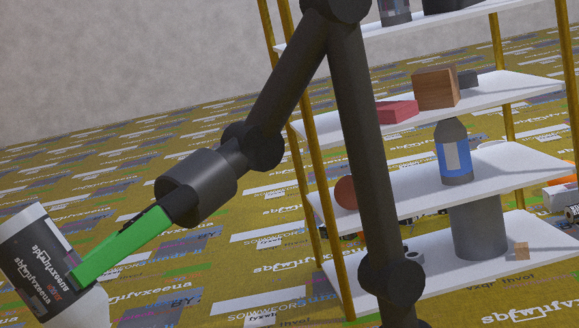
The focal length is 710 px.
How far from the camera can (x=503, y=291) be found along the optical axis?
1074mm

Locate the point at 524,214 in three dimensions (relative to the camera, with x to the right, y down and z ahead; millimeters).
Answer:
(436, 93, 1329)

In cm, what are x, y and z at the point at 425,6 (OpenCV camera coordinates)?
(21.6, -24.9, 113.3)

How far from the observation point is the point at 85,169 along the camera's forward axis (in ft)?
9.042

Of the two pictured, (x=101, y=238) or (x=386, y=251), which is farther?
(x=101, y=238)

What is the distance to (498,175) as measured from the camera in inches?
45.22

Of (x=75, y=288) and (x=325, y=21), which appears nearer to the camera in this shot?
(x=75, y=288)

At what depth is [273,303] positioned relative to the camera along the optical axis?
1213 millimetres

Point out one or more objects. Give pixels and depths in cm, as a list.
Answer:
- mug [478,229]: 116.2 cm
- block [436,87]: 108.0 cm
- cube [521,251]: 114.0 cm

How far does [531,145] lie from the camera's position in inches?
69.41

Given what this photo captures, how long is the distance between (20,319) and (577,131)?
1071 mm

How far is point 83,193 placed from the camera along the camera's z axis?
2.346 m

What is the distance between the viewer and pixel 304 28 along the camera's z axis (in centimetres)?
84.8

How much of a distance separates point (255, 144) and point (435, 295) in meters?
0.413

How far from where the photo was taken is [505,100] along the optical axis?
106.0cm

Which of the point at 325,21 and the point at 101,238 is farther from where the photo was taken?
the point at 101,238

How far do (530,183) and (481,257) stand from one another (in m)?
0.157

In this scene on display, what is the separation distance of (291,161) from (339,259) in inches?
43.22
